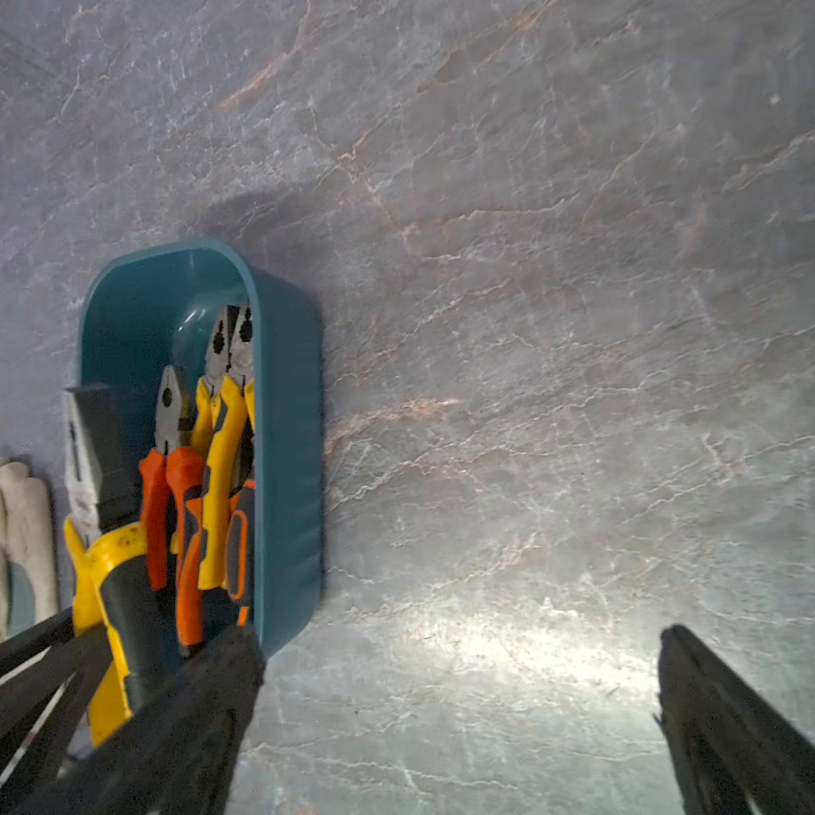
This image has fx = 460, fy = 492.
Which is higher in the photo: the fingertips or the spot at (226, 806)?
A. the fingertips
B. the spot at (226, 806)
A
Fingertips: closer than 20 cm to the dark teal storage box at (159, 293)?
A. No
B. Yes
A
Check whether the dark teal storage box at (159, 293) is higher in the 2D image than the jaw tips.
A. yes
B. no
A
